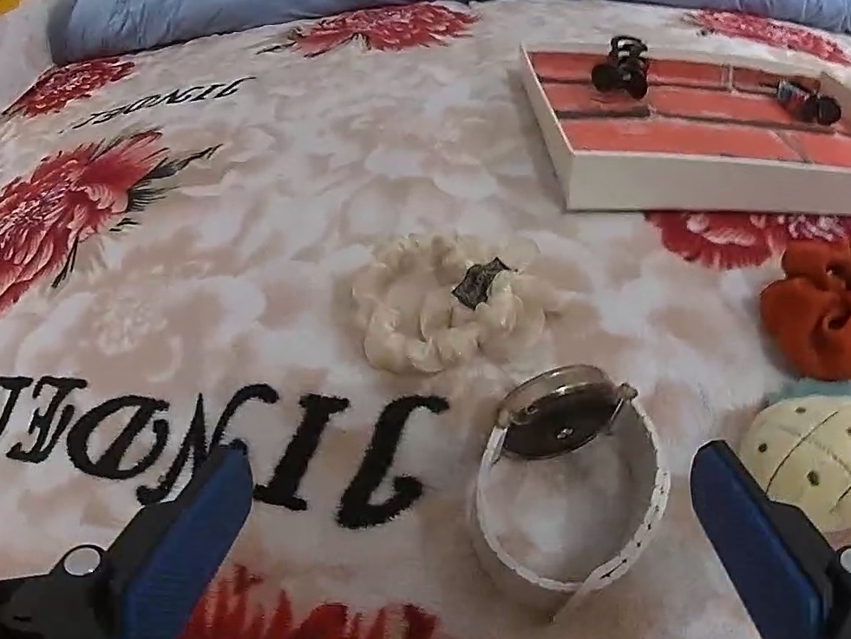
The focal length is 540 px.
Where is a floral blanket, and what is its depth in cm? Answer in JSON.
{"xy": [122, 286], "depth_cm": 25.2}
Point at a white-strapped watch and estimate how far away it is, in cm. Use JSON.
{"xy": [569, 485], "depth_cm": 16.7}
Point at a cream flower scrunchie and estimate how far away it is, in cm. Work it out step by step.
Location: (448, 303)
Edges: (353, 319), (549, 282)
Size in pixels = √((549 - 353)² + (319 - 282)²) = 199 px
Actual size ≈ 8.2 cm
Distance from the camera = focal length · actual size / size in pixels = 540 · 8.2 / 199 = 22.3 cm
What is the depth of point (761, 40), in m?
0.60
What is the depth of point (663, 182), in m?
0.27
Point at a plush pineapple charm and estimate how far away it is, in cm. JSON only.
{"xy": [829, 464], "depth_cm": 12.2}
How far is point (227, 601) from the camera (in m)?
0.13
